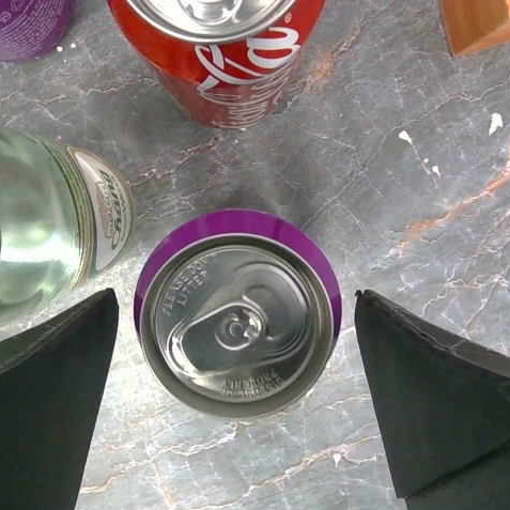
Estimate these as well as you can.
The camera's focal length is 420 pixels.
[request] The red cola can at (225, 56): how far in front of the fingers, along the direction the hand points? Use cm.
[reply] 3.1
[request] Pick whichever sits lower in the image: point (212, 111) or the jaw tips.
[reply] the jaw tips
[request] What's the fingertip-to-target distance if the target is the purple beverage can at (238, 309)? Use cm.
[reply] 3.7
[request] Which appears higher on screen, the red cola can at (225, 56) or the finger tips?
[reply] the red cola can at (225, 56)
